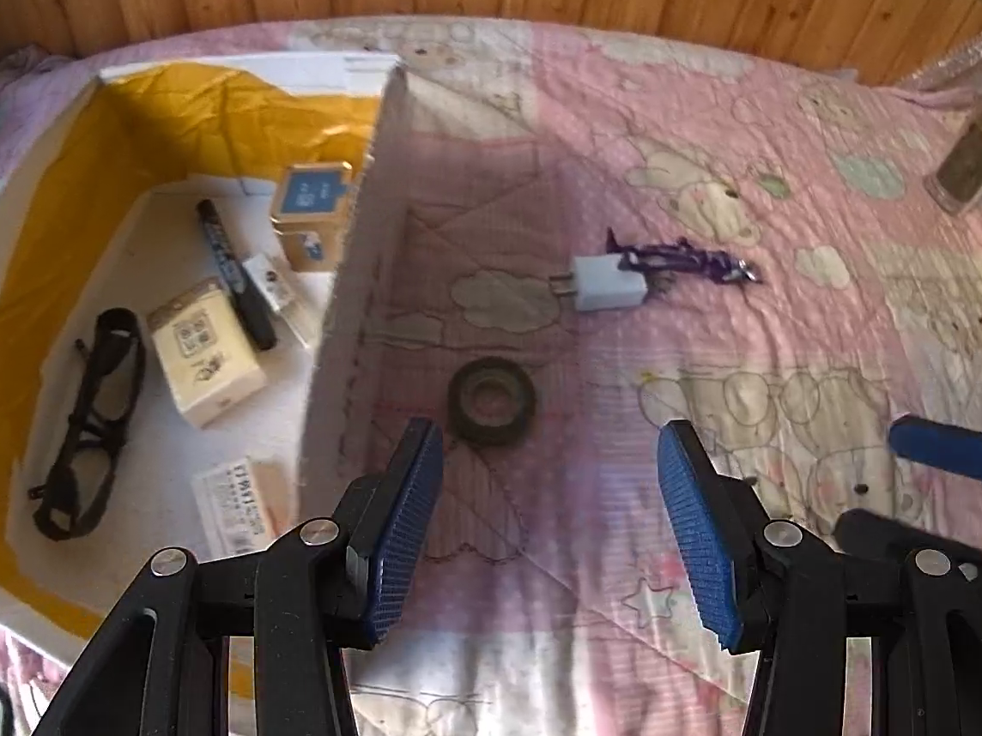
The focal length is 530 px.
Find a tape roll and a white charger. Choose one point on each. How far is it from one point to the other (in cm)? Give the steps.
Tape roll: at (490, 400), depth ≈ 28.2 cm
White charger: at (607, 281), depth ≈ 31.9 cm
Difference in the image plane ≈ 9.3 cm
Depth difference = 31.9 - 28.2 = 3.7 cm
Distance = √(difference in the image plane² + depth difference²) = √(9.3² + 3.7²) = 10.0 cm
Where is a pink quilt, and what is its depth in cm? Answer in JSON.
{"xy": [811, 326], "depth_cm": 34.8}
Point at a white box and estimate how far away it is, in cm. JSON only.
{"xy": [348, 274], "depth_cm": 18.8}
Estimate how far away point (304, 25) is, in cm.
46.0
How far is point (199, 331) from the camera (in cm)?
24.9
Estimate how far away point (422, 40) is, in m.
0.473
